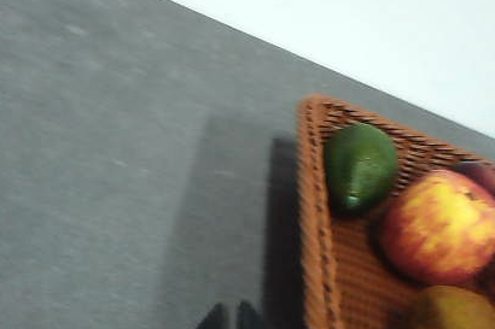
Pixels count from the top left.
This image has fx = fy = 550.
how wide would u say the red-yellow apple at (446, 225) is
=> roughly 6.4 cm
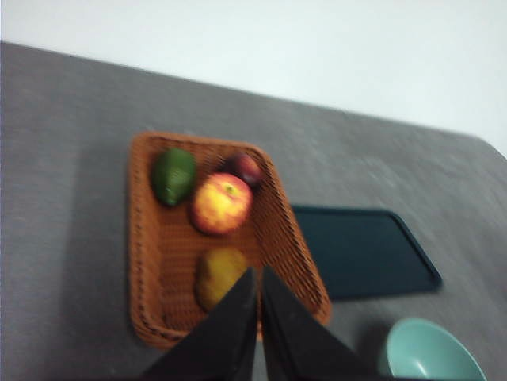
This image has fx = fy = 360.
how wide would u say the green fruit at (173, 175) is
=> roughly 5.1 cm
